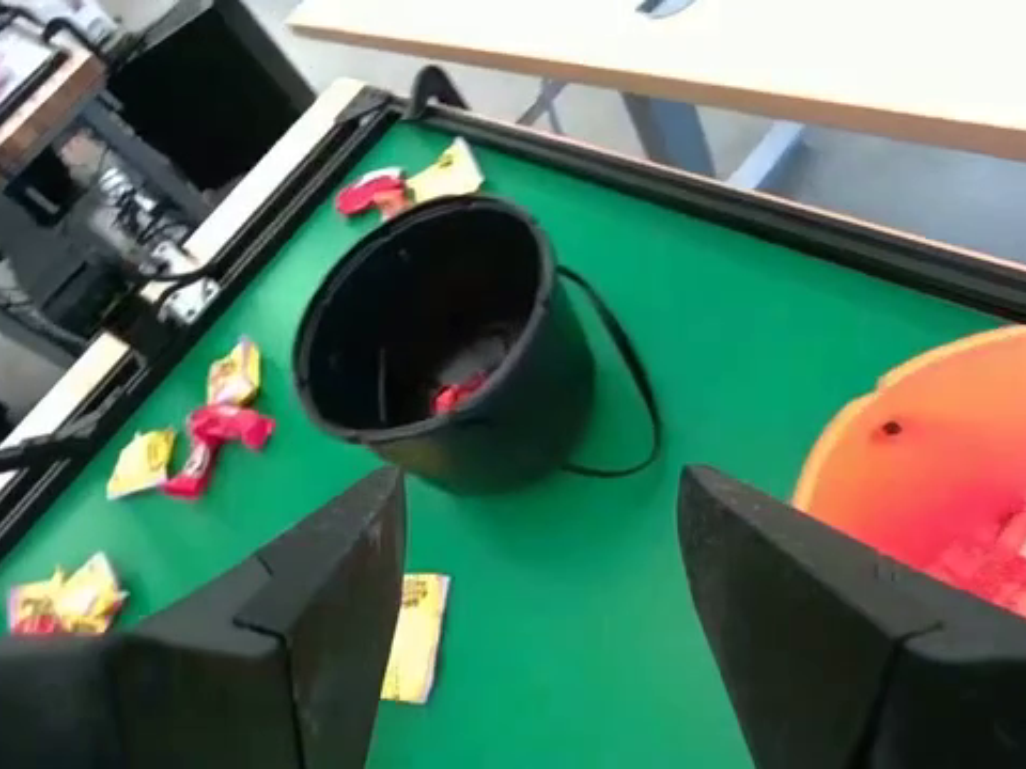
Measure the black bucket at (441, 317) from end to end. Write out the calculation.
Real span: about 19.0 cm
Endpoints: (387, 222), (489, 490)
Span in the image = sqrt((489 - 387)^2 + (490 - 222)^2) = 287 px
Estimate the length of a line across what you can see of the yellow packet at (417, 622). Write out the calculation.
Real span: about 7.7 cm
Endpoints: (404, 702), (425, 576)
Span in the image = sqrt((425 - 404)^2 + (702 - 576)^2) = 128 px
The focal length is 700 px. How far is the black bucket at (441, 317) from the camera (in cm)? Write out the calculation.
Depth = focal length * real span / span in the image = 700 * 19.0 / 287 = 46.3 cm
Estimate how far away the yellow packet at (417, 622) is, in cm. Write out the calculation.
Depth = focal length * real span / span in the image = 700 * 7.7 / 128 = 42.1 cm
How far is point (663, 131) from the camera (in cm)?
123.8
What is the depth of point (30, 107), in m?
1.627
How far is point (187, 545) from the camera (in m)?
0.599
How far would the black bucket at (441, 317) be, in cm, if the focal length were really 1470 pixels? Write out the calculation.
Depth = focal length * real span / span in the image = 1470 * 19.0 / 287 = 97.3 cm
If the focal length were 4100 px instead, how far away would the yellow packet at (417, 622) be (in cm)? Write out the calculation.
Depth = focal length * real span / span in the image = 4100 * 7.7 / 128 = 246.6 cm
